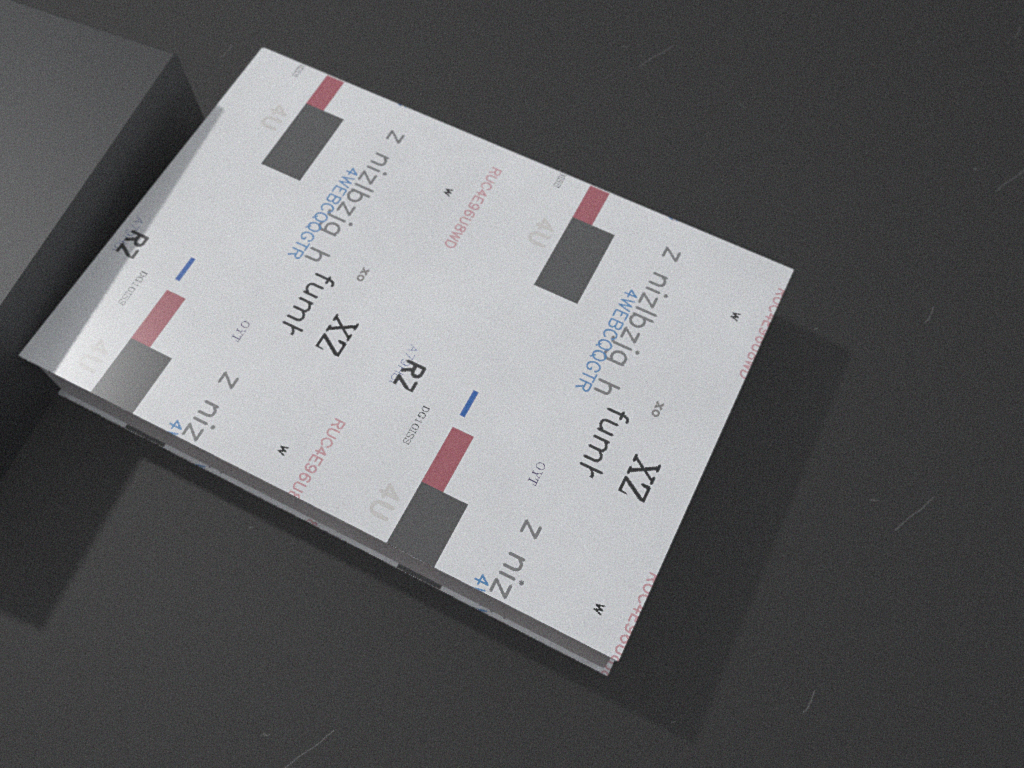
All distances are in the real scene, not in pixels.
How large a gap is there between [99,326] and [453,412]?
122mm

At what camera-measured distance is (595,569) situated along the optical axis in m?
0.295

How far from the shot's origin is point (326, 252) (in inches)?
13.36

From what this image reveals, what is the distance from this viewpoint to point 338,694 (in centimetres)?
31.1

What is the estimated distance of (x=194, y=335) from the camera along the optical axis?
0.326 meters

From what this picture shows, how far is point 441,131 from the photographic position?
0.361 metres

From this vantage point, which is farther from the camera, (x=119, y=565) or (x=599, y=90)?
(x=599, y=90)

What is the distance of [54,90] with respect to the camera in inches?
13.45

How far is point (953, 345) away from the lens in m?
0.363

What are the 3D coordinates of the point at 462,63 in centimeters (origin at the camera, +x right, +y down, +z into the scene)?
(-2.1, -13.6, 41.5)

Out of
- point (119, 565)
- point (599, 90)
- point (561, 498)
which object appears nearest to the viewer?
point (561, 498)

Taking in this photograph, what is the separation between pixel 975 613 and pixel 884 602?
0.030 meters

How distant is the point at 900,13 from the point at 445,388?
275 millimetres

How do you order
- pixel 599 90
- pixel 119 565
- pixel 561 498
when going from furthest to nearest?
1. pixel 599 90
2. pixel 119 565
3. pixel 561 498

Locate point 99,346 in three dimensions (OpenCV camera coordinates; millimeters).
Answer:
(-136, -12, 324)

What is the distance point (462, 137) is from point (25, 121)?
0.493 feet

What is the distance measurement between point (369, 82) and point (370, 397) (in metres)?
0.161

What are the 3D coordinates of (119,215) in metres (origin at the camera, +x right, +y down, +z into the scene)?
(-0.140, -0.060, 0.350)

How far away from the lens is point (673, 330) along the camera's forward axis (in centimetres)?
32.8

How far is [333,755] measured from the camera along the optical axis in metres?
0.303

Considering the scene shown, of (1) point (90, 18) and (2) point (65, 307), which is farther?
(1) point (90, 18)

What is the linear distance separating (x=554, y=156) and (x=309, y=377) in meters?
0.144
